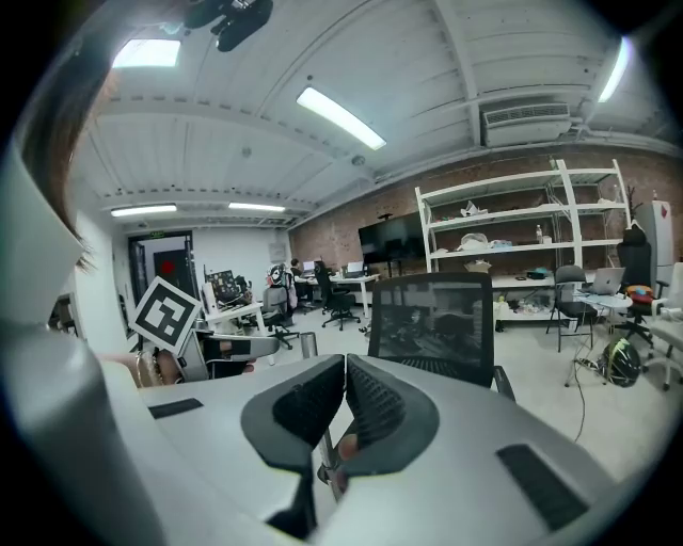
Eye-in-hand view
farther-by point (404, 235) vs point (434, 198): 46cm
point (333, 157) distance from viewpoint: 225cm
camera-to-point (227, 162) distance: 194cm
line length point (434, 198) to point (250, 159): 301cm
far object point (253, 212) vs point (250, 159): point (253, 212)
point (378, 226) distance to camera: 291cm
